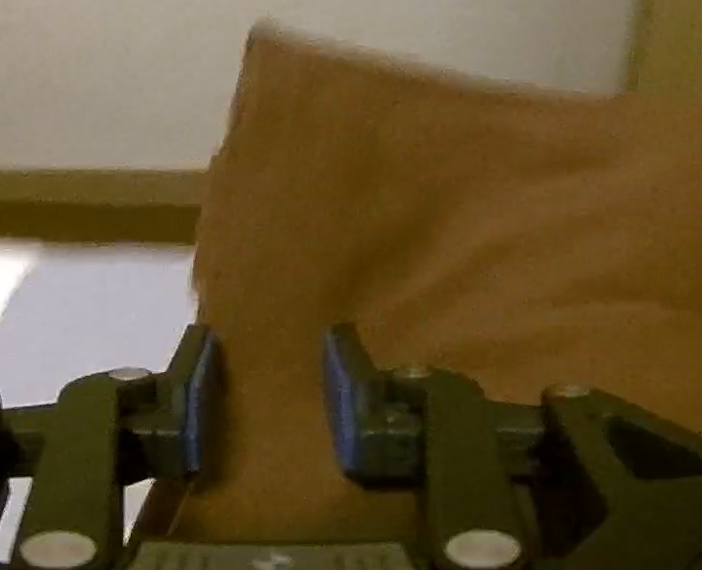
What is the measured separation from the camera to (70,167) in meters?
1.29

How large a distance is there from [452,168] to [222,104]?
42.95 inches

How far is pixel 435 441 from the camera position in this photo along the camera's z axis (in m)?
0.09

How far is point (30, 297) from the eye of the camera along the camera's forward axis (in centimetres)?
29.9

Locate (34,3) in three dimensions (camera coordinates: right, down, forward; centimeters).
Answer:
(-52.6, -46.1, 105.4)

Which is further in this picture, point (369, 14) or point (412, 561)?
point (369, 14)

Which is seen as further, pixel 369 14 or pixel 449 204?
pixel 369 14

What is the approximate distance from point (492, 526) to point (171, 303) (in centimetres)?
25.0

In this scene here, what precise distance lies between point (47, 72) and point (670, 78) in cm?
102.1

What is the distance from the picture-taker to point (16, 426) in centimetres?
9.1

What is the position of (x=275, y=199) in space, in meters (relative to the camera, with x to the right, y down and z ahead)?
(-0.020, -0.023, 0.191)

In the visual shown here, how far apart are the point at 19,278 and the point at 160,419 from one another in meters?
0.24

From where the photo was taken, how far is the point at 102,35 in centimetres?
110.8

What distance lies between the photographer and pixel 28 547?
0.06 metres

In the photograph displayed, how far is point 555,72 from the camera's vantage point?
4.035ft

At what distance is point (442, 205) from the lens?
0.652 ft

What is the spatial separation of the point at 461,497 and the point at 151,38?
1184 millimetres

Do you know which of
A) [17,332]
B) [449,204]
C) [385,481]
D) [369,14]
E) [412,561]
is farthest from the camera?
[369,14]

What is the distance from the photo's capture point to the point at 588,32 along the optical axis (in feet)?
3.85

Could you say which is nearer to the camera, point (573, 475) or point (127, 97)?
point (573, 475)

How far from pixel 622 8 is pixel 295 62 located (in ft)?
3.71

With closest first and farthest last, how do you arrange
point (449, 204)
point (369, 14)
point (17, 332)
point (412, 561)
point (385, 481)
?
point (412, 561) < point (385, 481) < point (449, 204) < point (17, 332) < point (369, 14)

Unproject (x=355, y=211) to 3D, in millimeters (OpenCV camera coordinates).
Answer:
(1, -20, 193)
